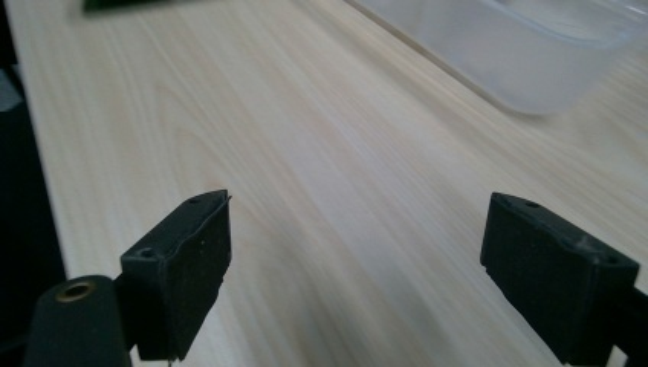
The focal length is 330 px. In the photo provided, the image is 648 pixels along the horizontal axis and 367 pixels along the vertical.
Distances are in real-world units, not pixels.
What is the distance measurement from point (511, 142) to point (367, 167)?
0.241ft

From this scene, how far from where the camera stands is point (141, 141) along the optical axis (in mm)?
179

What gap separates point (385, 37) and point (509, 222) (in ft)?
0.544

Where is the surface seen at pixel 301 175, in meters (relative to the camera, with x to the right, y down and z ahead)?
(-0.011, -0.004, 0.162)

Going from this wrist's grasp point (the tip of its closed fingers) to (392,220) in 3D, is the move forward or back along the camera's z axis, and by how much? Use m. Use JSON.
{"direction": "forward", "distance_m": 0.034}

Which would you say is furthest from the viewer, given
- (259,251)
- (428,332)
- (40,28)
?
(40,28)

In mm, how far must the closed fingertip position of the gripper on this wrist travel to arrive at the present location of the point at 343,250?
36

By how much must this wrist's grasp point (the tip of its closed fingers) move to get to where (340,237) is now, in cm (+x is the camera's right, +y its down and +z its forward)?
(-0.2, 1.7, 3.2)

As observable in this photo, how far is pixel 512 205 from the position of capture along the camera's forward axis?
8.4 centimetres

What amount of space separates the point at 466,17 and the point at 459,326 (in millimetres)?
136

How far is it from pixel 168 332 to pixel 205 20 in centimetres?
23.0

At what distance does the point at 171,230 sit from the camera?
71 millimetres

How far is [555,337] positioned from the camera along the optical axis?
0.231 ft

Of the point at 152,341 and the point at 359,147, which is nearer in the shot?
the point at 152,341

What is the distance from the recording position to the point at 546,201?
148 mm

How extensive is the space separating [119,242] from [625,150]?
242 mm

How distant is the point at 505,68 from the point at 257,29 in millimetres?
156

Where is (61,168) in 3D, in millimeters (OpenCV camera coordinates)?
(-136, -7, 171)

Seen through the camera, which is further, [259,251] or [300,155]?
[300,155]

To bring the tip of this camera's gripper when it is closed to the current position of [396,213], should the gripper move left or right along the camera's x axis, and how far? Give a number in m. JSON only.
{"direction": "right", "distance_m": 0.024}

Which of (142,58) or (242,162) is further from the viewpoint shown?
(142,58)

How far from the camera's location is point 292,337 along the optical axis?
124 mm

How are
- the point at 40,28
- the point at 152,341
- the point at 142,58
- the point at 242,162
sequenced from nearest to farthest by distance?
1. the point at 152,341
2. the point at 242,162
3. the point at 142,58
4. the point at 40,28

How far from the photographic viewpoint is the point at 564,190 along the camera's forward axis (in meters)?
0.150

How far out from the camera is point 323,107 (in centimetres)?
18.4

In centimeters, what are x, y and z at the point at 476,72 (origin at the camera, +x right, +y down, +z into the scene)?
(8.0, -5.8, 17.3)

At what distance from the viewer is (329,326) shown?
0.125 metres
